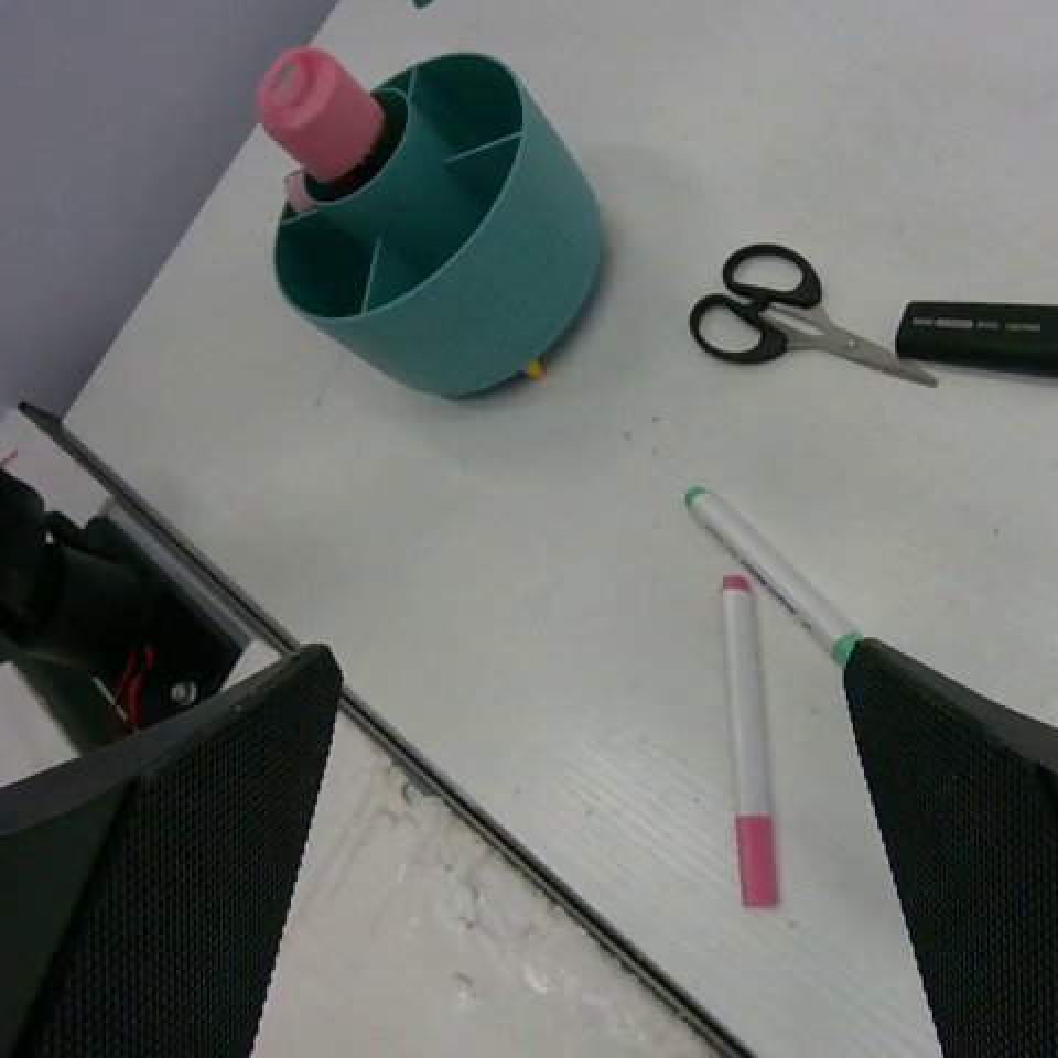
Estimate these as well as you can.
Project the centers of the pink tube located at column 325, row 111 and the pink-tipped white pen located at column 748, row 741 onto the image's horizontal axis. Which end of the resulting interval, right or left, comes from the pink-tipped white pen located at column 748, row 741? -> Right.
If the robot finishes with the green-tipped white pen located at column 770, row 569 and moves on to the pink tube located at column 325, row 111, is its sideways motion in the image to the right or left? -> Left.
